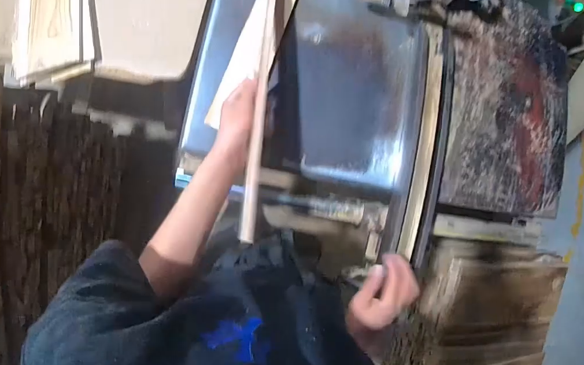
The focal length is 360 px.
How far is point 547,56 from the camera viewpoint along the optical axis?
692 mm

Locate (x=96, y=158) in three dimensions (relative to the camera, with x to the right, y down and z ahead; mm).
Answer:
(-596, -64, 970)

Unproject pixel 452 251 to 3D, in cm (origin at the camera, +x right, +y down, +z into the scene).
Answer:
(50.7, 22.7, 103.0)

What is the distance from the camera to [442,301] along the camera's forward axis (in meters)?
0.994

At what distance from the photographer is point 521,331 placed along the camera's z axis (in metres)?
0.961

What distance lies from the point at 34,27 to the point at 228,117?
1.610 ft

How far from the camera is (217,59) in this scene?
621mm

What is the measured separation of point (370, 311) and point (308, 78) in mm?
415

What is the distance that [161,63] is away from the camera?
633 mm

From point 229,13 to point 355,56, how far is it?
253 mm

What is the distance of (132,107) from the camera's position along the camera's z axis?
1311mm

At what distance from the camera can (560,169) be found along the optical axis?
717 mm

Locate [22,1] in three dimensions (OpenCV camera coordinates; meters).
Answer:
(-0.584, -0.384, 0.530)

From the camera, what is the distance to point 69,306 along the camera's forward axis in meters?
0.189

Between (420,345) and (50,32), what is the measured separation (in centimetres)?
140.3

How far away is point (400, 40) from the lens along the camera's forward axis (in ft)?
2.109

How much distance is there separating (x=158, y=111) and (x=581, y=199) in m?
2.206
